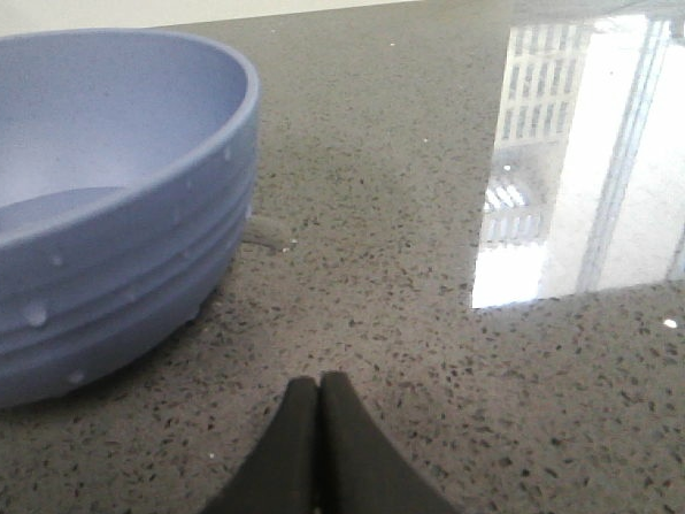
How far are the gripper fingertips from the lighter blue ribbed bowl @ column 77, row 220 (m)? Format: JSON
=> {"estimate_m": 0.063}
